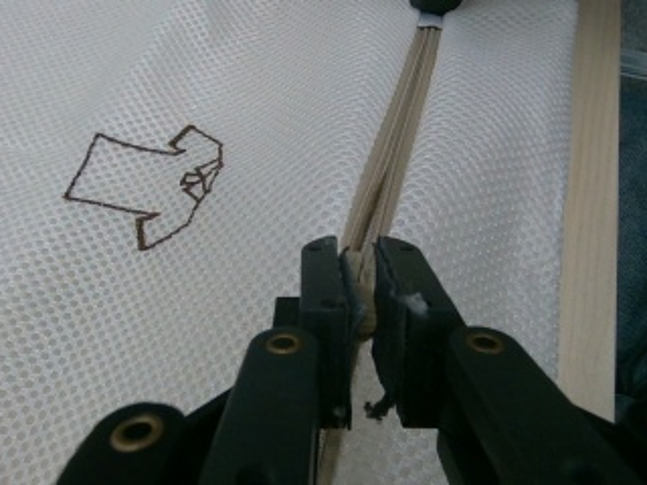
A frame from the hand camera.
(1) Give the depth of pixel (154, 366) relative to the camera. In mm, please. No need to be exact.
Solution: about 153 millimeters
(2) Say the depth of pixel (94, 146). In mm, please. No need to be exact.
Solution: about 194 millimeters
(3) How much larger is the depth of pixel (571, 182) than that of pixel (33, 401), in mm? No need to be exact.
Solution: about 46 millimeters
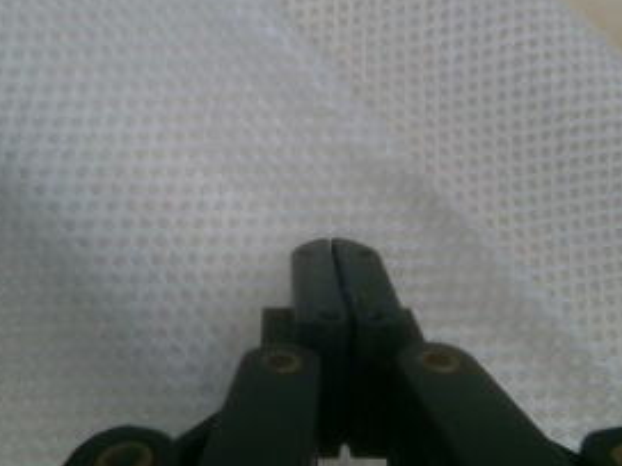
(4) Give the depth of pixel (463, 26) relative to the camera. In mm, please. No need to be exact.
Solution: about 147 millimeters
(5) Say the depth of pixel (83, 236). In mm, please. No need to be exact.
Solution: about 123 millimeters
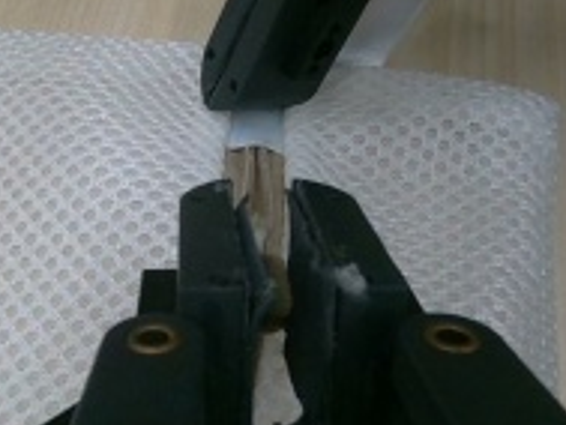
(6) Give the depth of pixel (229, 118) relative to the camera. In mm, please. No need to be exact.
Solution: about 153 millimeters
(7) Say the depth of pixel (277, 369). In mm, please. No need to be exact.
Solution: about 117 millimeters
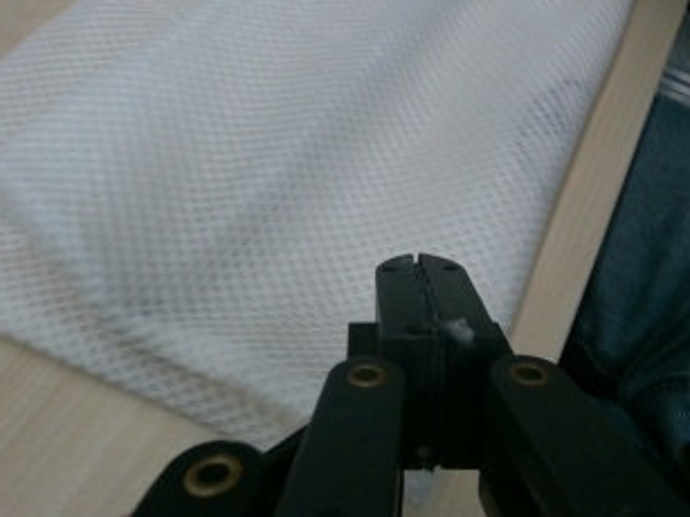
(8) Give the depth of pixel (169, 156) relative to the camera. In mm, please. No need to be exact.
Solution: about 188 millimeters
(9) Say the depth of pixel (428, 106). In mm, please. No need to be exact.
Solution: about 199 millimeters
